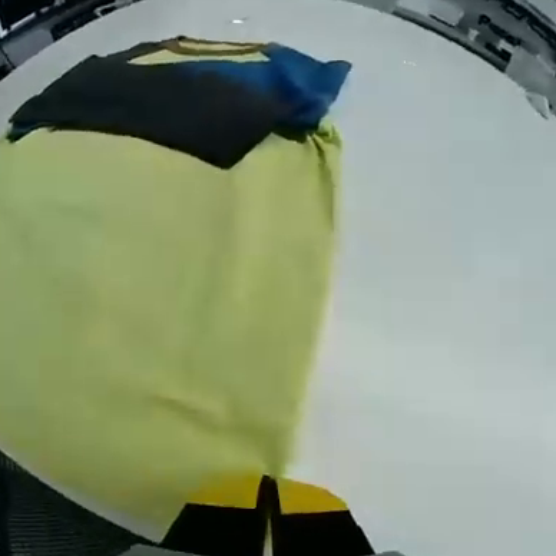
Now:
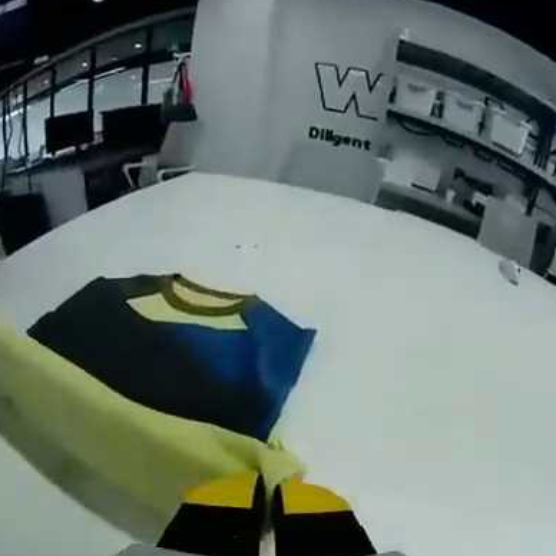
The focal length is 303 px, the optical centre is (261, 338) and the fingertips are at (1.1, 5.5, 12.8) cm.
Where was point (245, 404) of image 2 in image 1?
[283, 107]
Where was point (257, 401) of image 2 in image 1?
[296, 103]
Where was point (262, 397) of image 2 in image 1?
[303, 101]
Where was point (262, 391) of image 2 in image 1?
[300, 97]
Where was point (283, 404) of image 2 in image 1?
[325, 112]
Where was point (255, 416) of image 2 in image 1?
[295, 113]
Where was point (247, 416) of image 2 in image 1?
[286, 114]
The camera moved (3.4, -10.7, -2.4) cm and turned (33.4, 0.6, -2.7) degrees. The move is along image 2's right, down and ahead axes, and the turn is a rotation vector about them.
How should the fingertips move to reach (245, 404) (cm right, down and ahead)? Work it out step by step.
In image 1: (283, 107)
Lens distortion: too large to triangulate
Depth by eye ≈ 26.7 cm
Right of the camera ≈ -1.4 cm
Down from the camera ≈ 6.0 cm
From the fingertips = (right, down, depth) − fingertips = (-1.4, 6.0, 26.7) − (1.1, 5.5, 12.8) = (-2.5, 0.5, 13.9) cm
If I closed now, would that point be between the fingertips? no
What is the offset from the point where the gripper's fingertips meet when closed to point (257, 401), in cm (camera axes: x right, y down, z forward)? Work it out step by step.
In image 1: (296, 103)
Lens distortion: too large to triangulate
Depth by eye ≈ 26.8 cm
Right of the camera ≈ -0.4 cm
Down from the camera ≈ 5.8 cm
From the fingertips = (right, down, depth) − fingertips = (-0.4, 5.8, 26.8) − (1.1, 5.5, 12.8) = (-1.5, 0.3, 14.0) cm
If I closed now, would that point be between the fingertips? no
